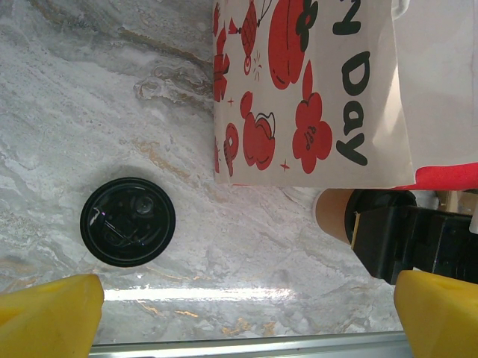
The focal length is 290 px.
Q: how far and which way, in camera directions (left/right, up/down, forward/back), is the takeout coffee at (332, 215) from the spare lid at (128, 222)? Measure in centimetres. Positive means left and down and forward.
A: -22.5, -0.4, 3.5
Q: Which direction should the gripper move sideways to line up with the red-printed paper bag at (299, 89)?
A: right
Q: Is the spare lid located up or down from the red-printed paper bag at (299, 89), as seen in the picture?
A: down
